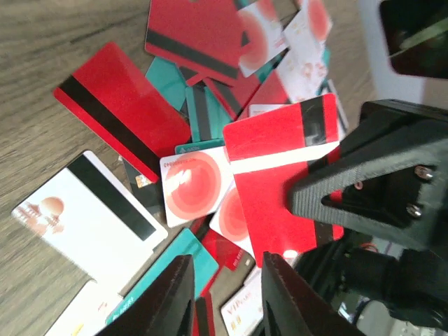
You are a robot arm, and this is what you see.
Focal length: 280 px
As the wrist camera sees it, which direction, right or left, takes the gripper away from contact with the white card located at (82,318)?
1. right 2. left
Answer: 1
Which side of the image has the red card located at (108,92) in it, right or left?
1. right 2. left
Answer: 2
Measuring each object's horizontal distance from the right edge of the image, which is closer, the white card located at (82,318) or the teal credit card located at (208,117)?
1. the teal credit card 2. the white card
Answer: 1
If you ran np.flipud on the photo, which side would the red card located at (108,92) appear on, right or left?
1. right 2. left
Answer: 2
